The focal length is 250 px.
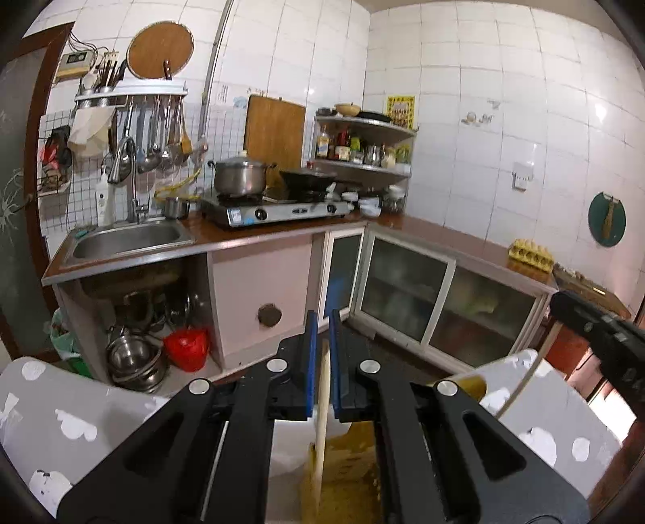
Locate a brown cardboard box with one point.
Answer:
(343, 476)

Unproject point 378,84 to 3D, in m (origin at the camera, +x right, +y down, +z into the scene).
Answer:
(0.468, -1.447, 1.691)

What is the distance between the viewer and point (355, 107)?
1.436 m

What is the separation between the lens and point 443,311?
117.5cm

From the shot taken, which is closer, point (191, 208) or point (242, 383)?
point (242, 383)

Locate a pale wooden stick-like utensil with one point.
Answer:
(321, 419)

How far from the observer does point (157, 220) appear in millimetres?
962

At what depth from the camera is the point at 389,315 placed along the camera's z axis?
1.438 m

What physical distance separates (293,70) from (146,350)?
1.790m

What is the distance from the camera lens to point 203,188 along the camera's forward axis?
47.49 inches

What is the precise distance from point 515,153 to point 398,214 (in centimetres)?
99.0

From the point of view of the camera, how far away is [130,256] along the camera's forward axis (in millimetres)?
590

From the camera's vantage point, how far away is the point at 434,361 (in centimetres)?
120.8

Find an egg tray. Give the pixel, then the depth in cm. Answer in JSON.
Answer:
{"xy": [530, 254], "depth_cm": 99.4}

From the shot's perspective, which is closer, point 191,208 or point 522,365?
point 522,365

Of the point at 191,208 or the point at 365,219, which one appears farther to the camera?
the point at 365,219

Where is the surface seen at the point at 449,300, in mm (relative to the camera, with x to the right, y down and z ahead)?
(648, 219, 1143)

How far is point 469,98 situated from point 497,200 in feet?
2.438

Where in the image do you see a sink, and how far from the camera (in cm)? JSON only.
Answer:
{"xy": [125, 242], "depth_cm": 70.5}

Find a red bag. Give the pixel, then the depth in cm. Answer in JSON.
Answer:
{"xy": [188, 347], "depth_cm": 88.4}

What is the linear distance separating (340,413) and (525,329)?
4.090ft

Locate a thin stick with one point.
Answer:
(528, 375)

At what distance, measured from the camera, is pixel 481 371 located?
13.28 inches
